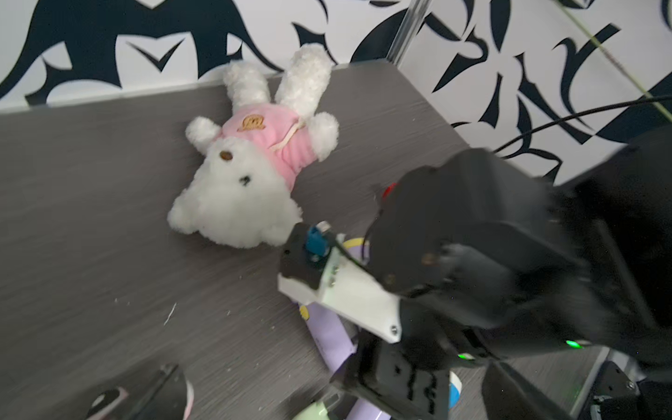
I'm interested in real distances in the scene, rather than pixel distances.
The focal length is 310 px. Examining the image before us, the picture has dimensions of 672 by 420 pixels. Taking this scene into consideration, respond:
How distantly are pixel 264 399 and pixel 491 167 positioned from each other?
323 millimetres

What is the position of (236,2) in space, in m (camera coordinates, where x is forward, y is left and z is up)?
(0.520, 0.169, 0.329)

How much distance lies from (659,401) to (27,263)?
72.4 cm

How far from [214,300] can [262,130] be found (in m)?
0.21

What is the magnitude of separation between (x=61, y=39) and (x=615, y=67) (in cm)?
88.1

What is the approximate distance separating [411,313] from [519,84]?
68.3 centimetres

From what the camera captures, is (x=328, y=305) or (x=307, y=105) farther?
(x=307, y=105)

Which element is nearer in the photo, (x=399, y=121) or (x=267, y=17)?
(x=267, y=17)

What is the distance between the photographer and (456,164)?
0.12m

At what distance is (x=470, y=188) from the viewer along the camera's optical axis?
114mm

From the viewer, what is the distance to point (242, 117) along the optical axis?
1.421ft

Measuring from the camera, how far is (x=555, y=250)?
118 mm

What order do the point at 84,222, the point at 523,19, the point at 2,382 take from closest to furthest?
the point at 2,382 < the point at 84,222 < the point at 523,19

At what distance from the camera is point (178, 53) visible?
51.9 centimetres

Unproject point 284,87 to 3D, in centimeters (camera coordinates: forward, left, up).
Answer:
(46.6, 7.8, 17.2)

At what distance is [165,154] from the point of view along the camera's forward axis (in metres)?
0.45

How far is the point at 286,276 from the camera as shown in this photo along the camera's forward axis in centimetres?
21.3

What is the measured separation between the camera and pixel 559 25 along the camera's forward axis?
1.989ft

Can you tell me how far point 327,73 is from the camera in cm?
48.9

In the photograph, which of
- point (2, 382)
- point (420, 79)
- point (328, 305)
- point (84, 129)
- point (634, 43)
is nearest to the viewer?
point (328, 305)

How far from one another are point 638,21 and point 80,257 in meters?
0.88

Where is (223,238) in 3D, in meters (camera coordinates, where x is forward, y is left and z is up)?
(0.353, 0.128, -0.030)

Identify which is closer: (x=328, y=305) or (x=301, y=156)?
(x=328, y=305)
